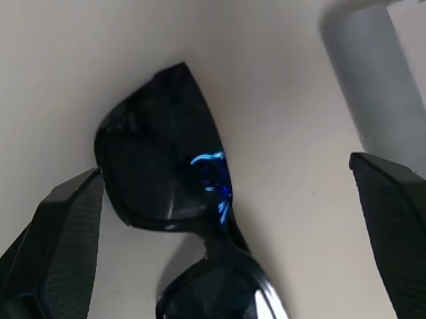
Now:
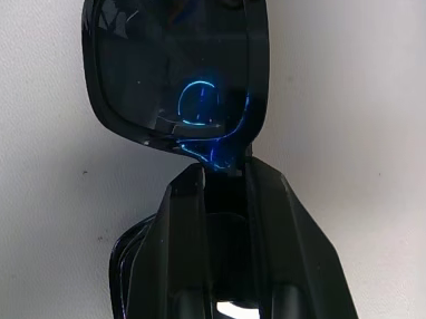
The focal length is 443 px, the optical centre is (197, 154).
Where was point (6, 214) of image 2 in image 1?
hidden
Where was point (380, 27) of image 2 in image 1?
[286, 82]
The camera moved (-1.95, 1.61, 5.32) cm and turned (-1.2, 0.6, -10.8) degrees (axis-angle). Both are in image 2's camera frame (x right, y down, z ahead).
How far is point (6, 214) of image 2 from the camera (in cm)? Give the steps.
Same point in image 1: hidden, so can't triangulate
Estimated depth ≈ 13.8 cm
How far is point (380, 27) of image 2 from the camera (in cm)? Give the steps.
Same point in image 1: (286, 82)
Lens distortion: small
With the camera's turn undone = (286, 82) rotated by (1.2, -0.6, 10.8) degrees = (294, 90)
Shift in x = 294 - 380 = -86 px
Pixels from centre = 294 - 197 = 97 px
Depth = (focal length · move right - pixels from centre · move ahead) / shift = (443 · (-1.95) - 97 · 5.32) / (-86) = (-863.85 - 516.04) / (-86) = -1379.89 / (-86) = 16.0 cm
